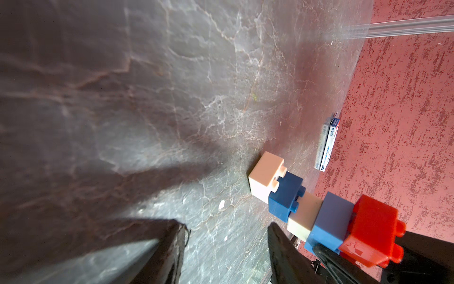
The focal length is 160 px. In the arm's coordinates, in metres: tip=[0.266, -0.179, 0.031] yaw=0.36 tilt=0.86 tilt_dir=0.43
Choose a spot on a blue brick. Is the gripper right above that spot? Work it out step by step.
Blue brick: pixel (282, 203)
Going straight down, the gripper lands at: (200, 211)
Offset right in the image ~ 0.062 m
Offset up in the image ~ -0.017 m, ignoring height (the point only appears above the landing spot because of the viewpoint)
Image right, in the arm's axes = (cos(yaw), sin(yaw)) = (cos(0.36), sin(0.36)) = (0.936, 0.352)
Image up, in the arm's axes = (-sin(yaw), cos(yaw)) = (-0.352, 0.936)
Move = offset right * image right + offset up * image up = 0.062 * (0.936, 0.352) + (-0.017) * (-0.352, 0.936) = (0.064, 0.006) m
Goal = tip + move = (0.266, -0.179) + (0.064, 0.006) = (0.330, -0.173) m
Length of the move = sqrt(0.064**2 + 0.006**2) = 0.064 m
Lined up (within 0.02 m)? 0.064 >= 0.02, so no
